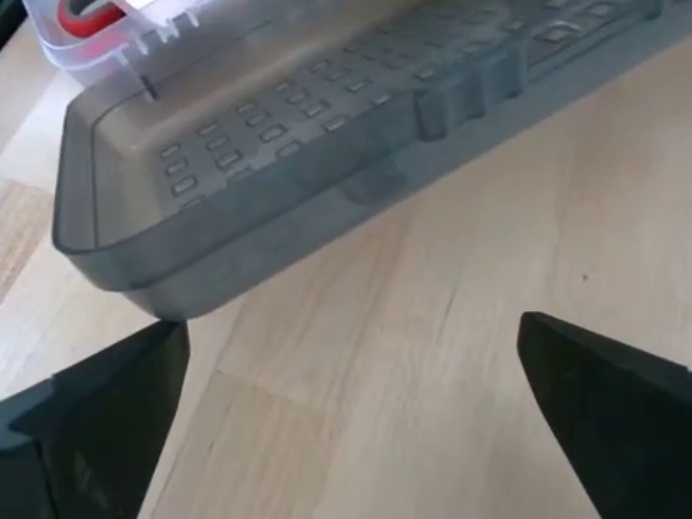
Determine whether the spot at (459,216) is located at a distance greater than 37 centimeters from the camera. no
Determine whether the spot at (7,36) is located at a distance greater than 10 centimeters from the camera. yes
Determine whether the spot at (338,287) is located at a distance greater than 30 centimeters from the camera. no
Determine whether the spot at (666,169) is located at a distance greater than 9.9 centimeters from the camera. yes
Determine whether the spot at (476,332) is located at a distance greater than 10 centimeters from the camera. yes
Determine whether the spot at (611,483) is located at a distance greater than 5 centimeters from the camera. yes
